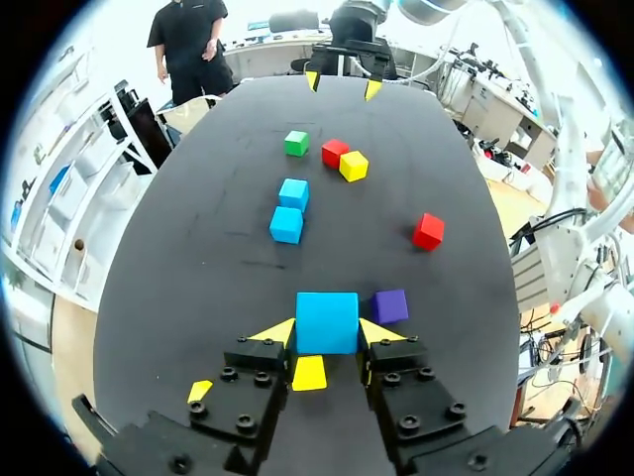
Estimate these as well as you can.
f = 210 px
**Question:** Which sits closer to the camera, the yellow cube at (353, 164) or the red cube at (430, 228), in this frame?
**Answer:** the red cube

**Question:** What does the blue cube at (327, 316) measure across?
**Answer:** about 30 mm

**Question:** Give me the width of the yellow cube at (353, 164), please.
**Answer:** about 40 mm

